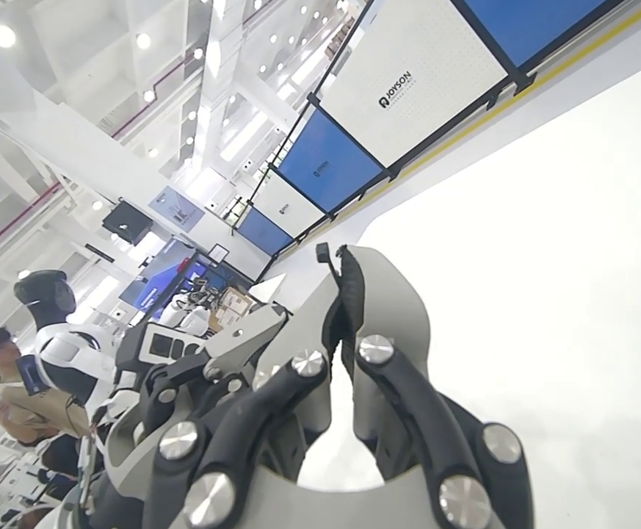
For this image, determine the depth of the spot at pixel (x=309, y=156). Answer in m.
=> Its depth is about 3.51 metres.
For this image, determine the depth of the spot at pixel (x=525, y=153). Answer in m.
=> Its depth is about 0.39 metres.
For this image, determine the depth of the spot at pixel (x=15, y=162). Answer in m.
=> Its depth is about 4.37 metres.
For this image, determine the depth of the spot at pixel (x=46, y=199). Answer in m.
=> Its depth is about 4.86 metres.
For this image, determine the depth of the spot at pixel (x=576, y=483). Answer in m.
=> Its depth is about 0.16 metres.
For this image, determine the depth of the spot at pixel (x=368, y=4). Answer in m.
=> Its depth is about 2.22 metres.
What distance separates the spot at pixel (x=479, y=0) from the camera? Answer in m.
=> 1.83 metres, roughly.
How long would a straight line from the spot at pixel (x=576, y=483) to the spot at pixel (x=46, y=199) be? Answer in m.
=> Roughly 6.13 metres.
